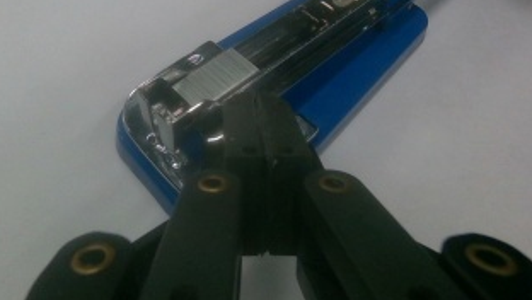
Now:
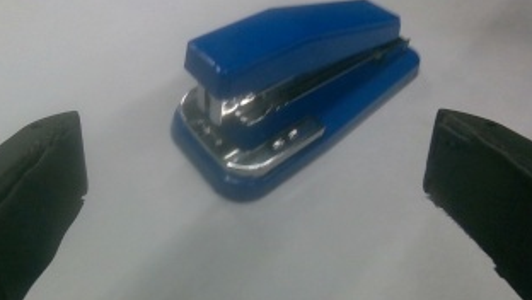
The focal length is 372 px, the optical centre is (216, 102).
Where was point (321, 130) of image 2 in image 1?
[315, 131]
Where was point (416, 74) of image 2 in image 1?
[424, 37]
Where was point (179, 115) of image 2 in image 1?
[123, 125]
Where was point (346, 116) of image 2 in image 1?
[345, 106]
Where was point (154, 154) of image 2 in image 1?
[94, 178]
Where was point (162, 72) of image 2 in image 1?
[102, 57]
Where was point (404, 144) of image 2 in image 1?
[417, 134]
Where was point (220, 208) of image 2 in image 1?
hidden
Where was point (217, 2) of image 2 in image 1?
out of view
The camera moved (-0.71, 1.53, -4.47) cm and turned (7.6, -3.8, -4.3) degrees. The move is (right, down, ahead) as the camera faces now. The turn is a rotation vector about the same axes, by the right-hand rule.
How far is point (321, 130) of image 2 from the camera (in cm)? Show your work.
Same point in image 1: (315, 131)
Lens distortion: small
With the camera's turn undone = (315, 131) rotated by (-7.6, 3.8, 4.3) degrees = (340, 191)
Shift in y = 191 - 130 = 61 px
Pixels from centre = 191 - 102 = 89 px
Depth = (focal length · move down - pixels from centre · move ahead) / shift = (372 · 1.53 - 89 · (-4.47)) / 61 = (569.16 - (-397.83)) / 61 = 966.99 / 61 = 15.9 cm
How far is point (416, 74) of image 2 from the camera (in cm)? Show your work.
Same point in image 1: (424, 37)
Lens distortion: small
With the camera's turn undone = (424, 37) rotated by (-7.6, 3.8, 4.3) degrees = (458, 102)
Shift in x = 458 - 416 = 42 px
Pixels from centre = 458 - 216 = 242 px
Depth = (focal length · move right - pixels from centre · move ahead) / shift = (372 · (-0.71) - 242 · (-4.47)) / 42 = (-264.12 - (-1081.74)) / 42 = 817.62 / 42 = 19.5 cm
